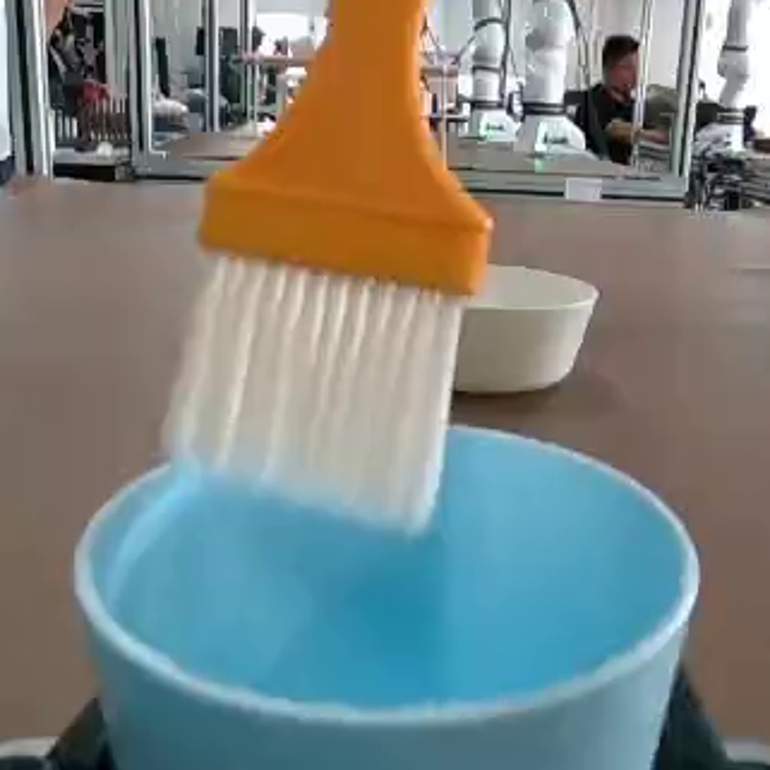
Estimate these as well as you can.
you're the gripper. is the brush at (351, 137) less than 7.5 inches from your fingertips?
Yep
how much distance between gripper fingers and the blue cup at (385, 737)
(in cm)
Distance is 7.1 centimeters.
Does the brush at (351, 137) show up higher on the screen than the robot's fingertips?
Yep.
